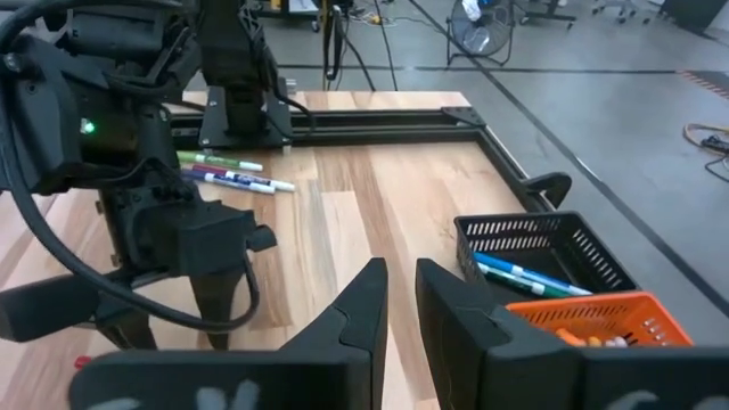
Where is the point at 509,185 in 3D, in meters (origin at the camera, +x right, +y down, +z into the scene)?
(0.207, -0.031, 0.528)

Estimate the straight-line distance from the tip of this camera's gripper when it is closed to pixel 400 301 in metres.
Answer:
0.277

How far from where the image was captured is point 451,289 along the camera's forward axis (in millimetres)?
82

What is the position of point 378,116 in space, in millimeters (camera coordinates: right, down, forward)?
(22, -147, 605)

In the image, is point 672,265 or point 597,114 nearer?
point 672,265

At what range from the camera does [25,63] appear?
6.84 inches

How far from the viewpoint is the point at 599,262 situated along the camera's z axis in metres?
0.389

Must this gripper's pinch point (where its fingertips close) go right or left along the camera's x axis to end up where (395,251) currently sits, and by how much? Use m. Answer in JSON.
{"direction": "right", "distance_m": 0.024}

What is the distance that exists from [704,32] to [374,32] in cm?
382.9

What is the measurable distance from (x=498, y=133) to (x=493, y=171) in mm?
1866

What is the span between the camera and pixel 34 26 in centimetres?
20.9

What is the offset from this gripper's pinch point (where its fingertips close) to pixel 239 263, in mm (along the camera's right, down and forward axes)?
(-98, 21, 149)

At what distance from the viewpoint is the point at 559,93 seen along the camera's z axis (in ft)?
9.199

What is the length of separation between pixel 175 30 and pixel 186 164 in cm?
26.7

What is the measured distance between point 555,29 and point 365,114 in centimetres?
433.4

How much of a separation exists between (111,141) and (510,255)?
1.303 ft

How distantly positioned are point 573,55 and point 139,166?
4.067 m

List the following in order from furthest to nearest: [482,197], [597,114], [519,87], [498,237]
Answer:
[519,87], [597,114], [482,197], [498,237]

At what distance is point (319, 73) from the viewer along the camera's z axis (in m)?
2.648

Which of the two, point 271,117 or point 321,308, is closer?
point 321,308

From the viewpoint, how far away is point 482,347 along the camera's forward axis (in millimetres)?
60

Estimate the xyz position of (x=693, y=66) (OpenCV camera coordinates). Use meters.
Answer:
(3.121, -1.335, 3.487)

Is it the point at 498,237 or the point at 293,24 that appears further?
the point at 293,24

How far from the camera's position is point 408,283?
39.2cm

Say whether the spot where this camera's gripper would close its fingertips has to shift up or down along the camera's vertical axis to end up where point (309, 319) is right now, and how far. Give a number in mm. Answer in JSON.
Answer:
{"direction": "down", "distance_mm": 88}

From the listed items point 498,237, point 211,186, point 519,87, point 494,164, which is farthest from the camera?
point 519,87

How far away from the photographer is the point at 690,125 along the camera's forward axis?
8.580ft
